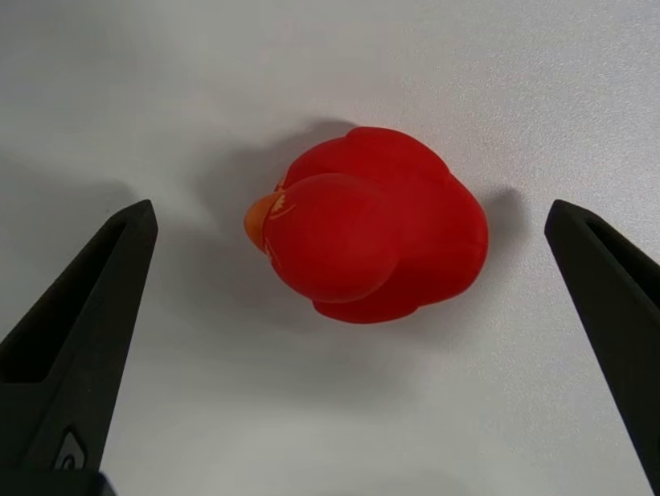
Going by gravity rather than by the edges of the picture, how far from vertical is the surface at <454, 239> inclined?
73 deg

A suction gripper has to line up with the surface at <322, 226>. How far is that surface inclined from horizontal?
19 deg

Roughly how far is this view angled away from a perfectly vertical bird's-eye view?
12 deg

